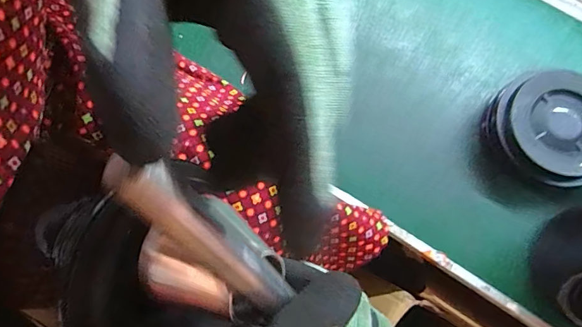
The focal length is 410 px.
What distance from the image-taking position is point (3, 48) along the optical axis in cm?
22.1

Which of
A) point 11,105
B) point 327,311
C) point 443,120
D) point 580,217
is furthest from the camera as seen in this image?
point 443,120

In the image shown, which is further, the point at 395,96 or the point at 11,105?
the point at 395,96

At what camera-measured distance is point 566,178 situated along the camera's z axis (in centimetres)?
41.4

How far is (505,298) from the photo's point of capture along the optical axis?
0.426m

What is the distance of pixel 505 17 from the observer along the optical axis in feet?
1.642

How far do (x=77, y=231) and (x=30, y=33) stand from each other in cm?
12.5

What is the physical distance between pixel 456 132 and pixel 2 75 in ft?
1.395

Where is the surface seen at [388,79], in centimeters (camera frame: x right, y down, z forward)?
(11.1, -9.7, 48.1)

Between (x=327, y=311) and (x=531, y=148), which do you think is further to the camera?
(x=531, y=148)

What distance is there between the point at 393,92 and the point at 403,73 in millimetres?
27

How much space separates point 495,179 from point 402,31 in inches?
7.79

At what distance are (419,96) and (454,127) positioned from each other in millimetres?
52

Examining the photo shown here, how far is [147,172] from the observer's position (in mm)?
115

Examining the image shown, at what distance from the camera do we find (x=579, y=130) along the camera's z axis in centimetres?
42.5

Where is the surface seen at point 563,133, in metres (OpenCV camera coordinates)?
(0.273, -0.030, 0.425)

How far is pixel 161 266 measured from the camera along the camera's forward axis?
0.682ft

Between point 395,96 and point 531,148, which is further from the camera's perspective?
point 395,96

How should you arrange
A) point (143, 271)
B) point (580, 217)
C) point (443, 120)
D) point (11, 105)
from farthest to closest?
1. point (443, 120)
2. point (580, 217)
3. point (11, 105)
4. point (143, 271)

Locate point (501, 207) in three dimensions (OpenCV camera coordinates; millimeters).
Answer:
(224, 47, 449)

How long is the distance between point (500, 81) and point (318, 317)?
0.412m

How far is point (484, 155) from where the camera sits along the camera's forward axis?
1.525 ft

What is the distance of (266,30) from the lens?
0.109 meters
